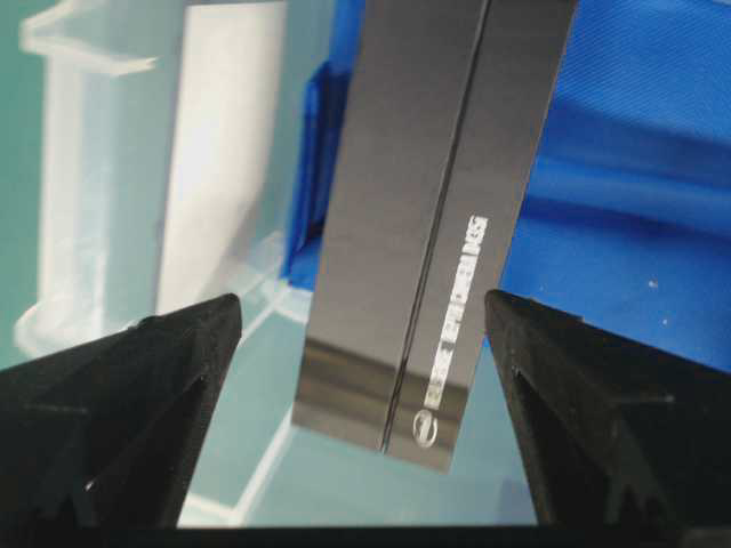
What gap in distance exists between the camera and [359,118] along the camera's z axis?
0.197 m

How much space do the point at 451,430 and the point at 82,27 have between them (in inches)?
5.84

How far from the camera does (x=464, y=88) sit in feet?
0.617

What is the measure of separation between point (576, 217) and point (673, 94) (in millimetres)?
54

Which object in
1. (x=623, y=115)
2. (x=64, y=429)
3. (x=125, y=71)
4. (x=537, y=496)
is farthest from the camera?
(x=623, y=115)

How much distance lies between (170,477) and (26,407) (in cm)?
4.1

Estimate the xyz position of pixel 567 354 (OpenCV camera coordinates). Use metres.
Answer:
(0.031, 0.011, 0.112)

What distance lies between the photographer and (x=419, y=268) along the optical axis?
20.8 centimetres

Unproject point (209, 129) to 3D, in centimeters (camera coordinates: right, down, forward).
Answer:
(-4.4, -4.5, 21.5)

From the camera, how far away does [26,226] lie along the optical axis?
395 mm

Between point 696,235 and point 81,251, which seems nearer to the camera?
point 81,251

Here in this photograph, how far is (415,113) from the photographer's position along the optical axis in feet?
0.633

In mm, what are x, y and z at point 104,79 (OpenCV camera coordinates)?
(-60, -48, 174)

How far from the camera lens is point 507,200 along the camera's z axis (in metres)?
0.195

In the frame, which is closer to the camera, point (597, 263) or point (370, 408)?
point (370, 408)

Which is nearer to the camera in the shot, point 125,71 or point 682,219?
point 125,71

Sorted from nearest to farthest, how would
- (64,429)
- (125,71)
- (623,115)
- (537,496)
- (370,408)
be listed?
1. (64,429)
2. (537,496)
3. (125,71)
4. (370,408)
5. (623,115)

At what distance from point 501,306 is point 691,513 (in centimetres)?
7.2

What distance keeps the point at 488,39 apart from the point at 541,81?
1.7 cm

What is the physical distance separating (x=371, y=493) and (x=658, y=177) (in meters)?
0.177

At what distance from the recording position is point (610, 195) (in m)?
0.273

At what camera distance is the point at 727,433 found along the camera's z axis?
8.4 cm

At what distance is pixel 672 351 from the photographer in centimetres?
28.8
